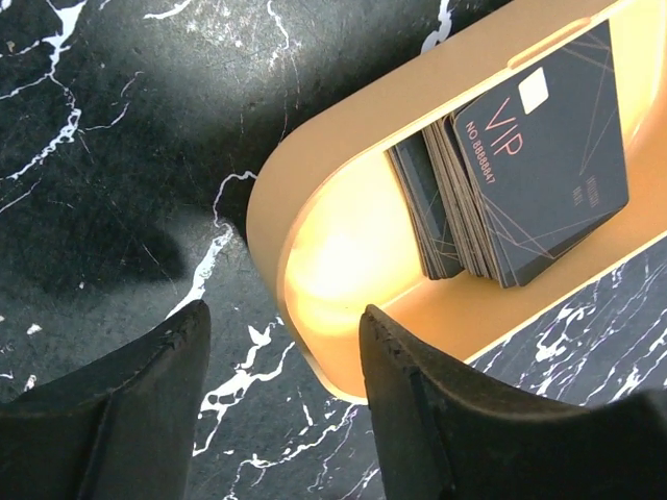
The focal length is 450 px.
Sideways, where's the tan oval tray located at <332, 249> compared to the fingertips?
Right: 0.019 m.
How much more must the gripper move forward for its fingers to be level with the tan oval tray located at <332, 249>?
A: 0.015 m
B: 0.032 m
B
